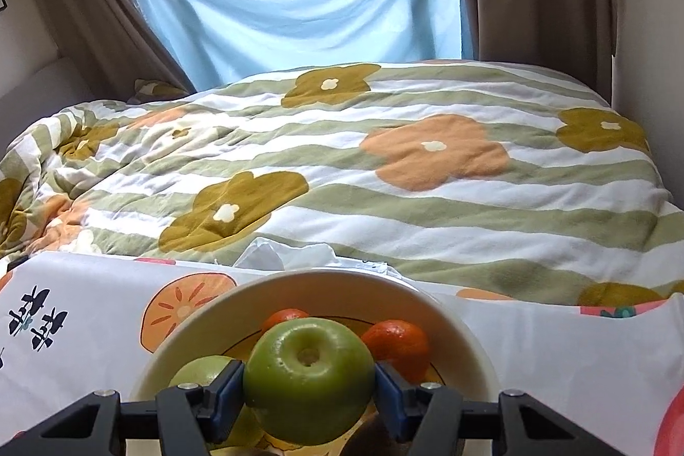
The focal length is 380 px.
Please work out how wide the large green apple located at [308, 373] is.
about 0.043m
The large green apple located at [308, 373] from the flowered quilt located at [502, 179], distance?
about 0.607m
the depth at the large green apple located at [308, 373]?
about 0.118m
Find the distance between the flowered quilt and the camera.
about 0.581m
